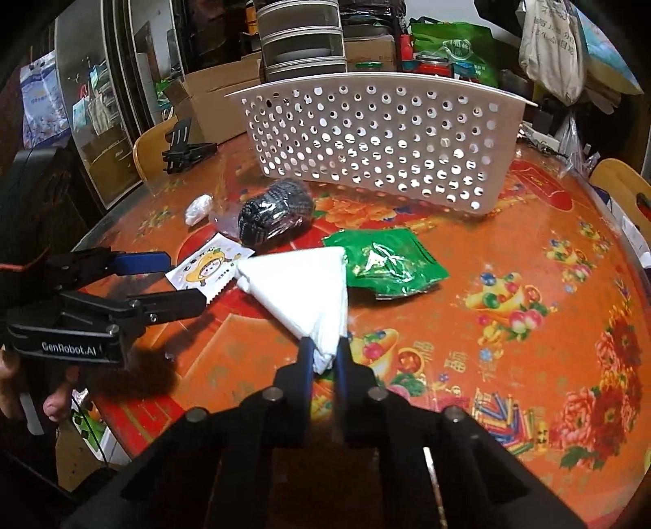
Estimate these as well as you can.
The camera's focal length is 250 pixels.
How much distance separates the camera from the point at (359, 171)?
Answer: 0.219 m
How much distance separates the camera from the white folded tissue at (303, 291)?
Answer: 0.137 m
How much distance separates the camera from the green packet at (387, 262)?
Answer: 0.160 m
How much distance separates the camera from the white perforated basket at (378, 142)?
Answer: 0.184 m
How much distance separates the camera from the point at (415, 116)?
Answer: 0.150 m
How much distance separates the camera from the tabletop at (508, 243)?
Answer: 0.179 m
